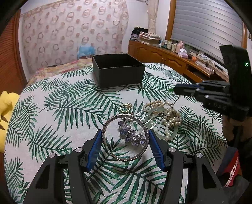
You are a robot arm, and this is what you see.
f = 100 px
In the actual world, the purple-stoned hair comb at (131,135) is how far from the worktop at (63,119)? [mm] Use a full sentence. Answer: The real-world distance between the purple-stoned hair comb at (131,135) and the worktop at (63,119) is approximately 136 mm.
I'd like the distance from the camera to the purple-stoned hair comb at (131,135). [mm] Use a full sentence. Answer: The distance between the lens and the purple-stoned hair comb at (131,135) is 147 mm.
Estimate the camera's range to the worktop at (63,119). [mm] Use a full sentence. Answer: The camera is separated from the worktop at (63,119) by 163 mm.
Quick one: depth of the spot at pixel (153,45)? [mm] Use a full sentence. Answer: Seen from the camera, the spot at pixel (153,45) lies at a depth of 1422 mm.
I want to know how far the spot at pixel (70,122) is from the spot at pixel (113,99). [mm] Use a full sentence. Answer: The 3D distance between the spot at pixel (70,122) and the spot at pixel (113,99) comes to 107 mm.
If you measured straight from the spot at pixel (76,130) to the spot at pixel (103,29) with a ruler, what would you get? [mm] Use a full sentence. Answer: Taking depth into account, the spot at pixel (76,130) and the spot at pixel (103,29) are 2132 mm apart.
